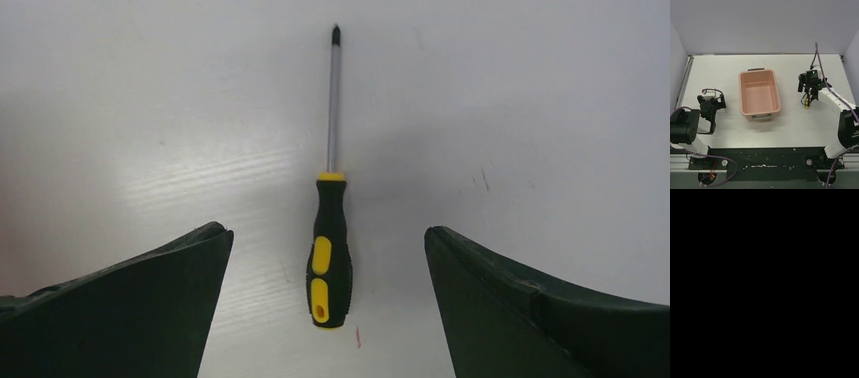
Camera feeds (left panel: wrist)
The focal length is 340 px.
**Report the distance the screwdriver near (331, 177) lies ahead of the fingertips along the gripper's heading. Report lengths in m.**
0.065

